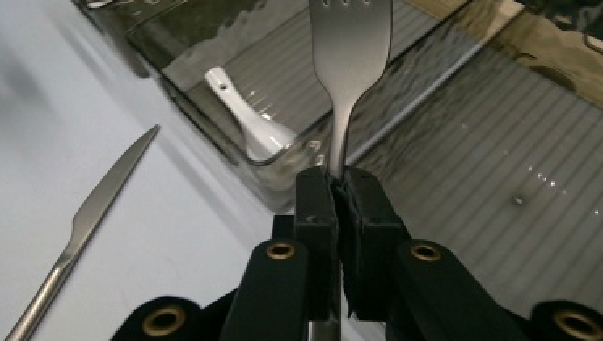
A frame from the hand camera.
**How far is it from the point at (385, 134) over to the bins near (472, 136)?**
11.4 centimetres

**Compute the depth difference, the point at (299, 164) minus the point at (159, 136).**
-7.8 centimetres

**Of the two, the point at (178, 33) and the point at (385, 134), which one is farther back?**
the point at (178, 33)

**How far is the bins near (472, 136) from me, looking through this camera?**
26.7 centimetres

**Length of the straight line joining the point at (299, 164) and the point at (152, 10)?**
18.7 centimetres

